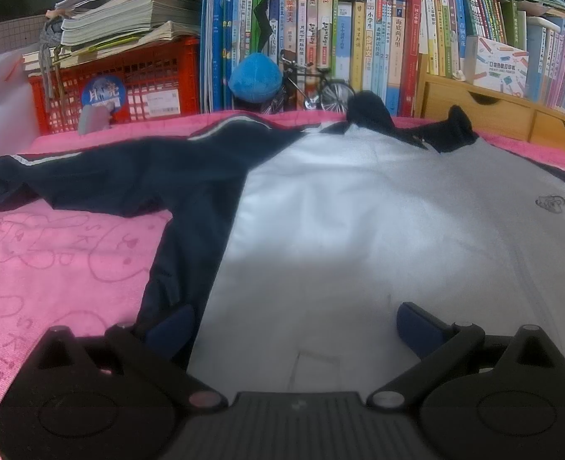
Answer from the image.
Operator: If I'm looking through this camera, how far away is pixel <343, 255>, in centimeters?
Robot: 16.7 centimeters
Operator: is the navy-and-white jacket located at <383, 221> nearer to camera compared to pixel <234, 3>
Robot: yes
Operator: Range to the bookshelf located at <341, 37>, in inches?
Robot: 17.3 inches
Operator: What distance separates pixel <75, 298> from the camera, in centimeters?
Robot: 15.5 centimeters
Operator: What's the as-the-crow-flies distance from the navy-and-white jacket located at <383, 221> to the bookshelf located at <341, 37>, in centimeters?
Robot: 40.0 centimeters
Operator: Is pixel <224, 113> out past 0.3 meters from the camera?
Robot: yes
